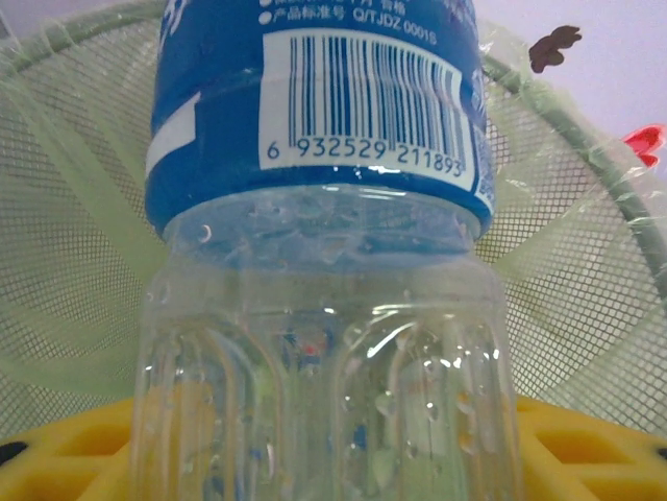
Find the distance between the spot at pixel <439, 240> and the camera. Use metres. The camera is 0.072 m from the spot at pixel <439, 240>.
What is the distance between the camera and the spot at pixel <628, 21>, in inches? I'd estimate 12.1 in.
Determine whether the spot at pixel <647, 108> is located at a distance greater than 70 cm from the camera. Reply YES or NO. NO
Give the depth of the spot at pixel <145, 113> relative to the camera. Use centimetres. About 19.3 cm.
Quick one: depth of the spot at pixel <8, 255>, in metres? Approximately 0.154 m.
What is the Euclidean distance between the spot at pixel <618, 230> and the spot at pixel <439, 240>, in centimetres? 13.2 cm
